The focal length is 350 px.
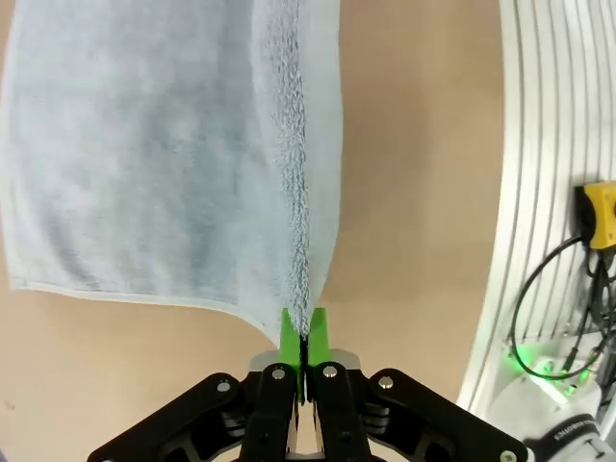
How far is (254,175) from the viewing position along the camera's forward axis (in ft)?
0.717

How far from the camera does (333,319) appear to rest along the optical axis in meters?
0.244

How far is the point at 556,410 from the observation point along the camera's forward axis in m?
0.328

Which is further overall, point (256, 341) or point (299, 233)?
point (256, 341)

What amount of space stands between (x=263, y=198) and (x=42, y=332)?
0.242 meters

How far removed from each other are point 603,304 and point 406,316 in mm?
391

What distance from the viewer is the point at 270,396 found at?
9.2 cm

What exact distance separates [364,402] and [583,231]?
435 mm

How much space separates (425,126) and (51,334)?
0.348 m

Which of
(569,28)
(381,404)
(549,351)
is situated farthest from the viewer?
(549,351)

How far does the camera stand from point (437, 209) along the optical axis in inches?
8.87

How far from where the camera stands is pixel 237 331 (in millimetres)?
245

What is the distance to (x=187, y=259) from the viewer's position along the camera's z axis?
0.231m

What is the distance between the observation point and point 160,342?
0.811ft

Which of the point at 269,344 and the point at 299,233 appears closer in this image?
the point at 299,233

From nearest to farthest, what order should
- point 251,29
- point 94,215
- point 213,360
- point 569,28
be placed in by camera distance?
1. point 251,29
2. point 94,215
3. point 213,360
4. point 569,28

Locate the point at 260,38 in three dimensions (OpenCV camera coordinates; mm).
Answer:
(-29, -126, 197)

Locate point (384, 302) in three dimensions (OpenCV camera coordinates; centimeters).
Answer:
(5.5, 4.7, 24.1)

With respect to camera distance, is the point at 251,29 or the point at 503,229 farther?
the point at 503,229

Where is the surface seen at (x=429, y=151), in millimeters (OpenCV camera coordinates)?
(81, -56, 216)

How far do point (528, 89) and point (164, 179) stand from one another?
40.2 centimetres

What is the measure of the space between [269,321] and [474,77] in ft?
0.732

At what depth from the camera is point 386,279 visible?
23.7 centimetres
